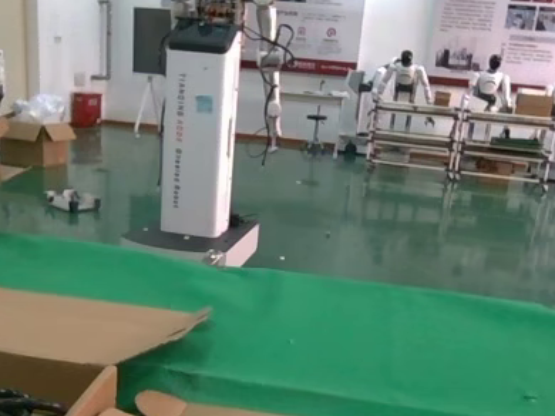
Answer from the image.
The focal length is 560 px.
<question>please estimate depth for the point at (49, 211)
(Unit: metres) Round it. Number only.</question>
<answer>3.9</answer>
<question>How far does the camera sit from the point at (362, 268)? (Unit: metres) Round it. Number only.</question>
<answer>3.3</answer>
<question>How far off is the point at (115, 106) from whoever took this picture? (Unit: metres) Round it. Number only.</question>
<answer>7.5</answer>
